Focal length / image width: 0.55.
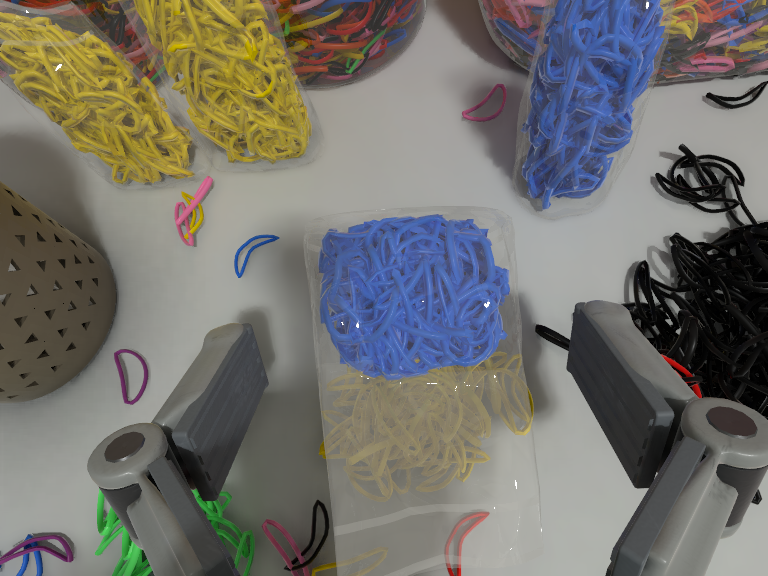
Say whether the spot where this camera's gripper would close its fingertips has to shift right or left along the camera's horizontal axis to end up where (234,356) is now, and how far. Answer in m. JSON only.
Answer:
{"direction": "left", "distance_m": 0.050}

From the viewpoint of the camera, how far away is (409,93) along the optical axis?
0.721 feet

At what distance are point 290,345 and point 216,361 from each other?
68mm

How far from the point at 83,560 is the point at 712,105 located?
1.079ft

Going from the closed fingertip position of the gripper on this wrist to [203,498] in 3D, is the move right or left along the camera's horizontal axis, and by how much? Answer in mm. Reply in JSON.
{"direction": "left", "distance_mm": 53}

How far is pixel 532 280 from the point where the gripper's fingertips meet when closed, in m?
0.074

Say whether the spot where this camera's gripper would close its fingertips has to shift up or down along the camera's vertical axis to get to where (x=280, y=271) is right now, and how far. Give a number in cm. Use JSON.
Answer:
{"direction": "up", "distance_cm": 2.5}

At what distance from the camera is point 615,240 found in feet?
0.602

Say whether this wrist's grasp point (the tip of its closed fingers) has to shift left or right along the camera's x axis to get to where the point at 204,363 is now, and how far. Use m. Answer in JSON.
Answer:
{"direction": "left", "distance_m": 0.057}

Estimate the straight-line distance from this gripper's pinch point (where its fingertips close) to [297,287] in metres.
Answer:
0.076

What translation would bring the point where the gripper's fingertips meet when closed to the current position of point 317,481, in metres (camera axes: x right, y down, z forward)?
(-0.034, 0.057, 0.030)

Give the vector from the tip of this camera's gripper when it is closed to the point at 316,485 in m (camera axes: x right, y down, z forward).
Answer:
(-0.034, 0.058, 0.029)

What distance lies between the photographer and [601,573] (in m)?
0.146

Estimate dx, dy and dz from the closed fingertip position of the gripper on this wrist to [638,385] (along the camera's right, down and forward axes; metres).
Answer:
(0.047, 0.004, -0.041)

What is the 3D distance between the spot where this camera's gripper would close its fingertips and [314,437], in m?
0.065

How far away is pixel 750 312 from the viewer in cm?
16.8

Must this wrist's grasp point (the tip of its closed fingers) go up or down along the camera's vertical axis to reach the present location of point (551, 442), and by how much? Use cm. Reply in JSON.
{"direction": "down", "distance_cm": 4.0}

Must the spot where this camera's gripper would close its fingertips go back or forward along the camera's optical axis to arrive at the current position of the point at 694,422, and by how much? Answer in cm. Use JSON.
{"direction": "back", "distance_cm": 5.2}

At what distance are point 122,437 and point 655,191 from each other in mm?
214

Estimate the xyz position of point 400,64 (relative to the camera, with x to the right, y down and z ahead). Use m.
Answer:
(0.009, -0.118, 0.226)
